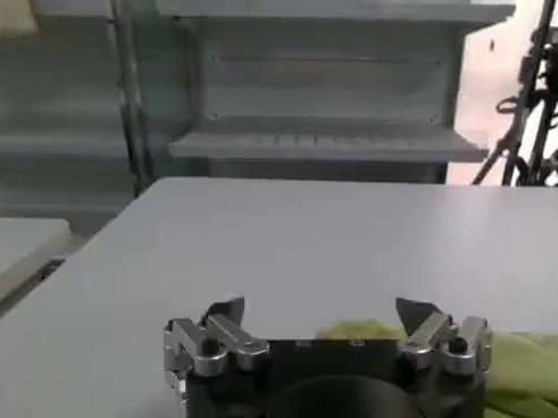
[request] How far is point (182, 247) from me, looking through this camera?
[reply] 40.8 cm.
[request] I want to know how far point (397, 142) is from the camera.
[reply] 110.6 cm.
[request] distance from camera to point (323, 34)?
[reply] 127.0 cm.
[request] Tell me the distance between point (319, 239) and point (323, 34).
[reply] 106.0 cm.
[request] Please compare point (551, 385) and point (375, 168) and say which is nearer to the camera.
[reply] Point (551, 385).
